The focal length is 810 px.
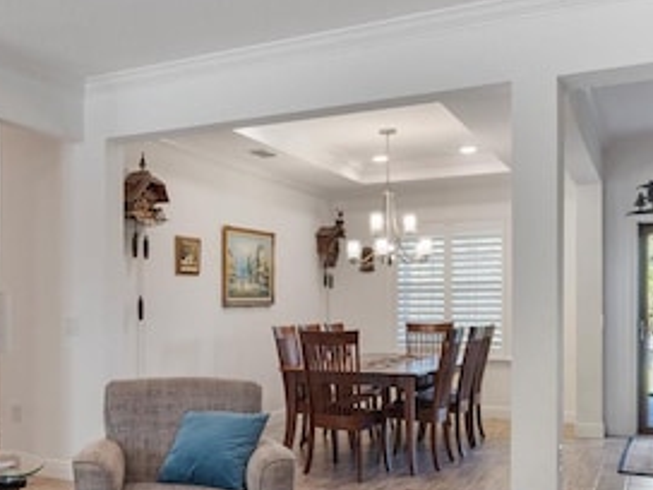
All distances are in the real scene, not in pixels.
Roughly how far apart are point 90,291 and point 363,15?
239 cm

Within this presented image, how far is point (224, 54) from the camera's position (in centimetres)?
474

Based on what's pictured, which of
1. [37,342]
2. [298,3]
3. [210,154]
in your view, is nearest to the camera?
[298,3]

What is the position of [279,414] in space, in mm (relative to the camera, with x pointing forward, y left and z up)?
(7943, 478, -1682)

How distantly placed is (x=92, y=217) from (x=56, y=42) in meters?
1.21

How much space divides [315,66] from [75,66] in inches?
57.8

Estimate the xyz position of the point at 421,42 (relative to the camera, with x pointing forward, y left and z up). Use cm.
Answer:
(439, -46, 104)

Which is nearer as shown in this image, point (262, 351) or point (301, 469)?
point (301, 469)

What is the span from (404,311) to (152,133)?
182 inches

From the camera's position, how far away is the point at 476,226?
8.70 m

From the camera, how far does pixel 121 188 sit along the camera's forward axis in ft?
17.3

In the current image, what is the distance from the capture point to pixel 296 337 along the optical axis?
20.6 feet

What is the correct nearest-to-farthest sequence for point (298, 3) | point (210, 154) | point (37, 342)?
point (298, 3) → point (37, 342) → point (210, 154)

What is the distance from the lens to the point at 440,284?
8.84 m

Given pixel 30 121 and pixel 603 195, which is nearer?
pixel 30 121

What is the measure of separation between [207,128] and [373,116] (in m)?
1.91

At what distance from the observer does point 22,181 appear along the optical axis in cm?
543

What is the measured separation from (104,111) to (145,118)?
32 centimetres

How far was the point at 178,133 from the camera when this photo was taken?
502cm

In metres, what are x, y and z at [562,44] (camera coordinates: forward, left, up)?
(4.13, -1.08, 0.93)

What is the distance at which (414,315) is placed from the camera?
895cm

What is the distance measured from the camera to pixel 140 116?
5.05 metres

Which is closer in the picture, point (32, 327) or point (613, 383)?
point (32, 327)
